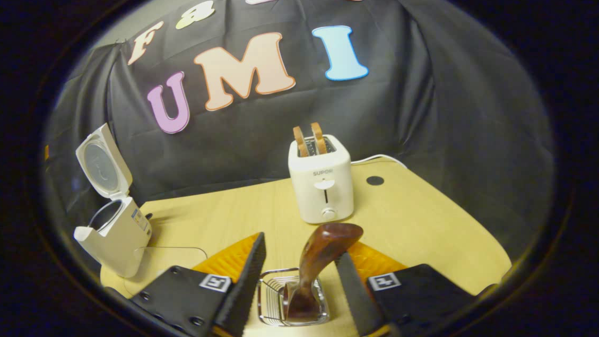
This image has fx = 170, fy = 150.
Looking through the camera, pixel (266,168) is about 68.1 centimeters away.
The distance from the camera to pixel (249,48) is 45.8 centimeters.
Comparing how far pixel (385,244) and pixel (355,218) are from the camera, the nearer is pixel (385,244).
